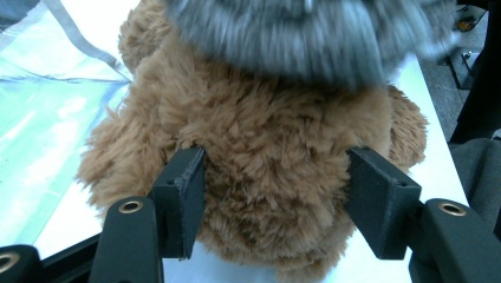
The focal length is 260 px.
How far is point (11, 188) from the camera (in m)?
0.210
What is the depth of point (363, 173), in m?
0.078
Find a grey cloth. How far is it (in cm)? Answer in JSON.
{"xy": [477, 155], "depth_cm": 30.1}
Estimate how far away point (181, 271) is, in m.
0.160
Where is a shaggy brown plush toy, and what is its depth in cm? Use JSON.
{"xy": [275, 126], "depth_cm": 8.0}
